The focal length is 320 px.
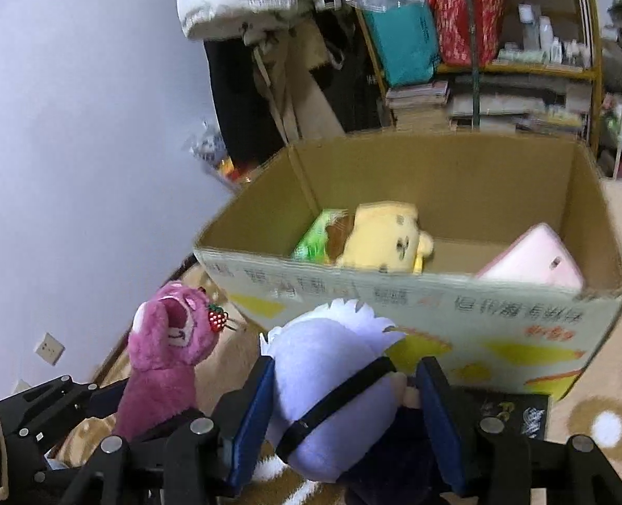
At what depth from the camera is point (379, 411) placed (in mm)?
91

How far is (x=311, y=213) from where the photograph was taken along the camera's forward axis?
1.052 ft

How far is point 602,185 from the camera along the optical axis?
0.383ft

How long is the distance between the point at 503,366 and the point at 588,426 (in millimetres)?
91

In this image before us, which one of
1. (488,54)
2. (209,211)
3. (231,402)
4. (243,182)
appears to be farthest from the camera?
(209,211)

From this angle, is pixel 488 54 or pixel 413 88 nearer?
pixel 488 54

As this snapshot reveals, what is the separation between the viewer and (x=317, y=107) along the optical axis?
0.974 m

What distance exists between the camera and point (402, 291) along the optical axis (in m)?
0.131

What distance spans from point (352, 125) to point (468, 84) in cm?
43.1

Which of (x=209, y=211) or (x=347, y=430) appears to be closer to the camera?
(x=347, y=430)

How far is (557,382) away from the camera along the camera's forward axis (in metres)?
0.128

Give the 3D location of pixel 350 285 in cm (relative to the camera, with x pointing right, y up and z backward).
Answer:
(1.8, -1.5, -14.5)

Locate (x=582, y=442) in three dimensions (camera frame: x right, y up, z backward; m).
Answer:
(0.068, -0.048, -0.049)

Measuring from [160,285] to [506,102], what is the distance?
1330 mm

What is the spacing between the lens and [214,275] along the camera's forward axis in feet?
0.699

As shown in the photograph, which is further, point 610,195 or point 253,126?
point 253,126

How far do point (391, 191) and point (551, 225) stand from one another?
0.142 metres

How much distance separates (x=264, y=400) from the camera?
3.66 inches

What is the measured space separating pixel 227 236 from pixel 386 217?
121mm

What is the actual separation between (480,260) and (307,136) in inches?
36.07

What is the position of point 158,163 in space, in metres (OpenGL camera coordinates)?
(-0.541, 0.321, -1.020)

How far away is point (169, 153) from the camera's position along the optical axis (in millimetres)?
1038

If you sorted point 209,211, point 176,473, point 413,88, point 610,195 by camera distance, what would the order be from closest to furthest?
point 176,473
point 610,195
point 413,88
point 209,211
